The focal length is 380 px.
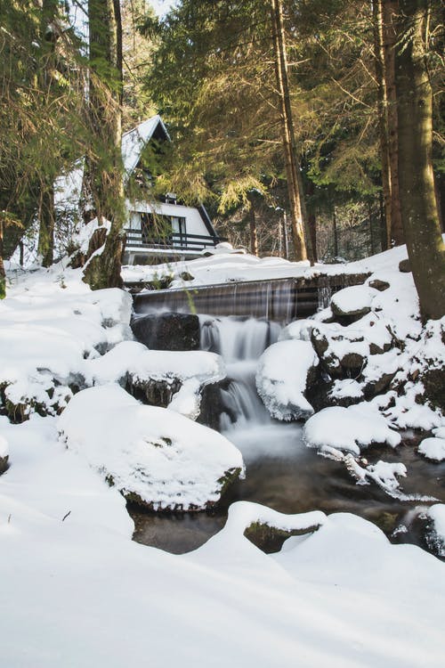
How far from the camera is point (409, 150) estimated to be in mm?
6742

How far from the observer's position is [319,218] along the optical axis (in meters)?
24.8

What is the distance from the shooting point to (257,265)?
14906 millimetres

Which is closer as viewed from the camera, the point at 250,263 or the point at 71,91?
the point at 71,91

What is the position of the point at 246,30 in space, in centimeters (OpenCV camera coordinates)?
(73, -905, 1132)

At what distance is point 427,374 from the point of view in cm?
649

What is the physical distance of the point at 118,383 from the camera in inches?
266

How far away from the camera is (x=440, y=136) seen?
401 inches

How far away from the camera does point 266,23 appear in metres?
11.4

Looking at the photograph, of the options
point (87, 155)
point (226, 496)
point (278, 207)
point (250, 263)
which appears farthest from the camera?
point (278, 207)

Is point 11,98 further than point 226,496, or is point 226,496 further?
point 226,496

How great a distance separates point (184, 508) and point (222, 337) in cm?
538

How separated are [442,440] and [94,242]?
954 cm

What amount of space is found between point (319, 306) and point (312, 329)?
5.41 ft

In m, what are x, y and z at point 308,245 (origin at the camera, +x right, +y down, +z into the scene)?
(3.14, -3.24, 13.88)

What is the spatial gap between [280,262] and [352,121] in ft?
17.8

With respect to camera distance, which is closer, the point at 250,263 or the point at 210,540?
the point at 210,540

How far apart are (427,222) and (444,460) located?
13.5ft

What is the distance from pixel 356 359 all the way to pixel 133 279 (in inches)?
377

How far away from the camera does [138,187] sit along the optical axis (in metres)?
3.45

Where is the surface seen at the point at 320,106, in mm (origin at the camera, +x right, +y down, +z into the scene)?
(3128, -7234, 12055)

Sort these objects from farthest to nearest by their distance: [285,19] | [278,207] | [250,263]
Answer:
[278,207] → [250,263] → [285,19]

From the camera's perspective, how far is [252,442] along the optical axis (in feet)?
20.6
